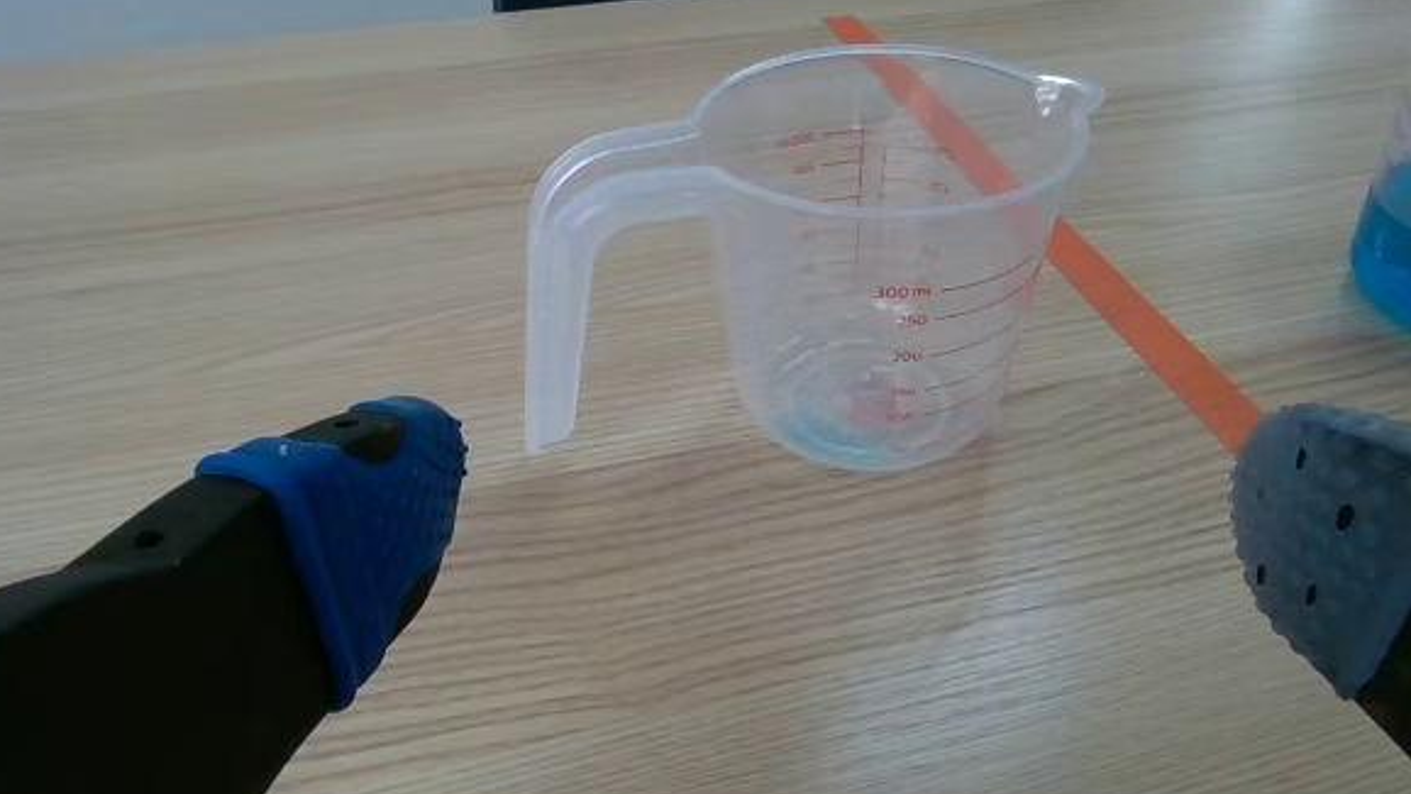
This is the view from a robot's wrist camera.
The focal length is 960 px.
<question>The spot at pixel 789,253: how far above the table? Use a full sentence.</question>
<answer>Relative to the table, the height of the spot at pixel 789,253 is 7.3 centimeters.</answer>
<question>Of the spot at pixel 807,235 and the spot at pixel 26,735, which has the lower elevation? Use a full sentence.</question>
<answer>The one that's lower is the spot at pixel 807,235.</answer>
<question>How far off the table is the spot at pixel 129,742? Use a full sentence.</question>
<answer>Measured up from the table, the spot at pixel 129,742 is at 12.5 centimeters.</answer>
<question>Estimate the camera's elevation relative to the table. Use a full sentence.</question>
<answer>The lens's height over the table is 18.3 centimeters.</answer>
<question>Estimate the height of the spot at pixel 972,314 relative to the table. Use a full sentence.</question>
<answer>Relative to the table, the height of the spot at pixel 972,314 is 5.5 centimeters.</answer>
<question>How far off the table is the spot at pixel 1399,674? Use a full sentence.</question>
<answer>Relative to the table, the height of the spot at pixel 1399,674 is 11.2 centimeters.</answer>
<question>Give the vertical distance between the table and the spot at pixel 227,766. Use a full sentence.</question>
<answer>Measured up from the table, the spot at pixel 227,766 is at 11.4 centimeters.</answer>
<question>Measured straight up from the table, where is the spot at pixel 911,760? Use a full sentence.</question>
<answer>The spot at pixel 911,760 is 0.0 centimeters above the table.</answer>
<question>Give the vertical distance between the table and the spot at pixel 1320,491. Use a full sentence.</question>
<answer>Measured up from the table, the spot at pixel 1320,491 is at 11.8 centimeters.</answer>
